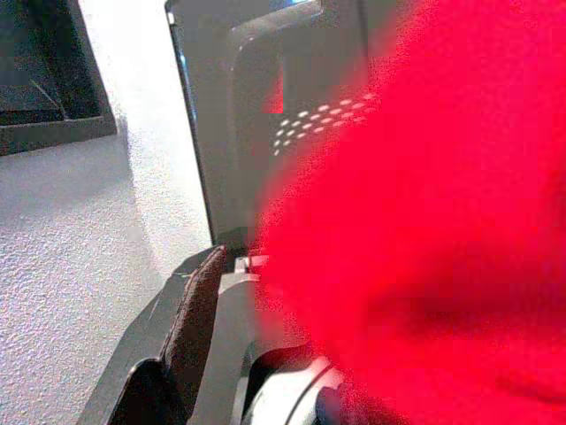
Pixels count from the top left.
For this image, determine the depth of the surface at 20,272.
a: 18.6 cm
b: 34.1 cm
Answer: b: 34.1 cm
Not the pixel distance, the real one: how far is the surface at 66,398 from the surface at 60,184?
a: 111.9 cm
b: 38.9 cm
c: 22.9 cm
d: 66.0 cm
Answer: c: 22.9 cm
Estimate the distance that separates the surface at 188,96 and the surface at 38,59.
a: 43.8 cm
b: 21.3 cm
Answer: b: 21.3 cm
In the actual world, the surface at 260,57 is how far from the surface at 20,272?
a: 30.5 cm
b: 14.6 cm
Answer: a: 30.5 cm
